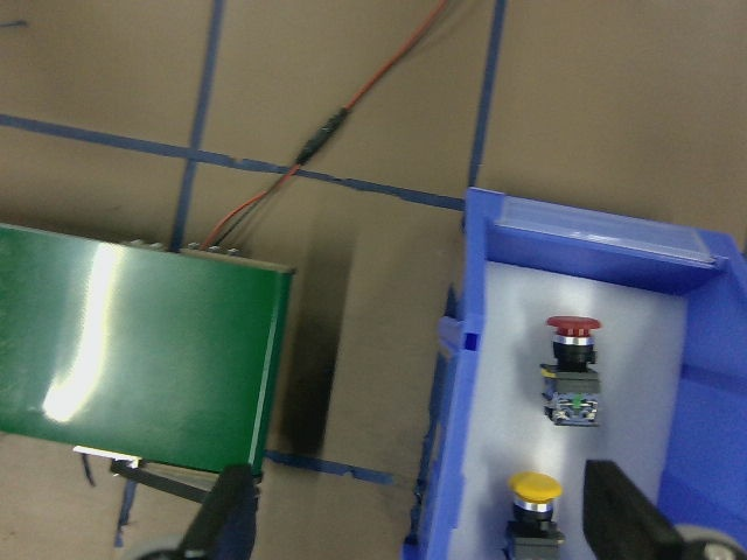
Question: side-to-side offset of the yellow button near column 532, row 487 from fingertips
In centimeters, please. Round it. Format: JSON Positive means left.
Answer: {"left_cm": -10}

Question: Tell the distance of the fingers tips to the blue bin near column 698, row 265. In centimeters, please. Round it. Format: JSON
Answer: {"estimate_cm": 33}

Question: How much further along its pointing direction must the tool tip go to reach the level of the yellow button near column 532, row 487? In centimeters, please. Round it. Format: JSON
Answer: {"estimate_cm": 23}

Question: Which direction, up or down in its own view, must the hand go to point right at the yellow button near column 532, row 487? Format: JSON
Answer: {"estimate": "down"}

